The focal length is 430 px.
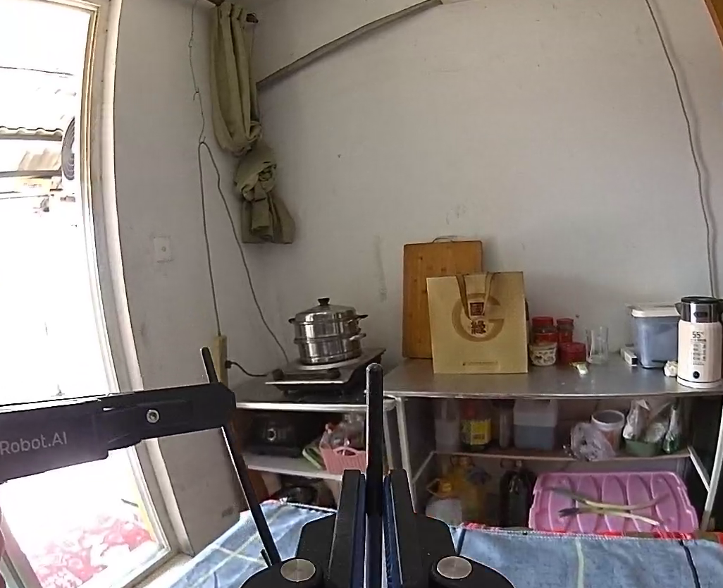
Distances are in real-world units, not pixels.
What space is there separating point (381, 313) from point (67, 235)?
8.587 ft

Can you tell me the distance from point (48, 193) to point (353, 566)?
3516 mm

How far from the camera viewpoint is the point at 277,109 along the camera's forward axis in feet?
6.084

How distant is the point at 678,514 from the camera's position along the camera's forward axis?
88.5 cm

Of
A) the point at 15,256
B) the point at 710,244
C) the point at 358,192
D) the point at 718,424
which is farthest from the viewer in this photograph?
the point at 15,256

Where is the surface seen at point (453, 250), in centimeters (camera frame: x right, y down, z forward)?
(33.6, -16.6, 158.1)

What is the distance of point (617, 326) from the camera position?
53.42 inches

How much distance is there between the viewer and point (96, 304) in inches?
50.39

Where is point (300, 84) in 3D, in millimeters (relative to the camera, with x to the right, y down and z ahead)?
(-273, -962, 1805)

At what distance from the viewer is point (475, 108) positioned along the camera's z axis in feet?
5.004

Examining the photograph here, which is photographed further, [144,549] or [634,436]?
[144,549]

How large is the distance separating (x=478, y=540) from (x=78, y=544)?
204.6cm

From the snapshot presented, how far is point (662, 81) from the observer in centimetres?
119.6

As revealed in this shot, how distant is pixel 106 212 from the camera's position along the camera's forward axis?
1.281 metres

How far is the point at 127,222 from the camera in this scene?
51.11 inches

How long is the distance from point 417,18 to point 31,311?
334.1 cm

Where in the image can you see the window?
[19,253]
